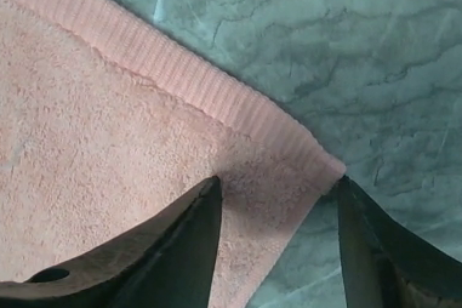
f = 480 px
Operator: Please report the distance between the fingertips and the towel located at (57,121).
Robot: Approximately 72 mm.
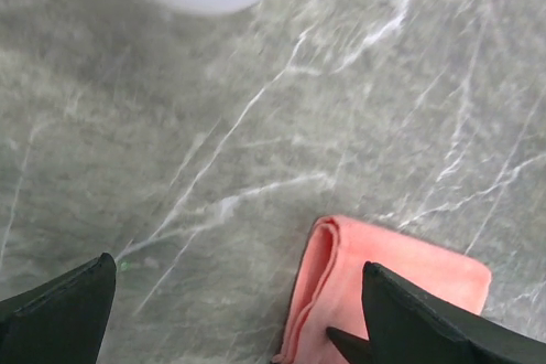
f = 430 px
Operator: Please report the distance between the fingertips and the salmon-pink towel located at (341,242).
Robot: Approximately 164 mm.
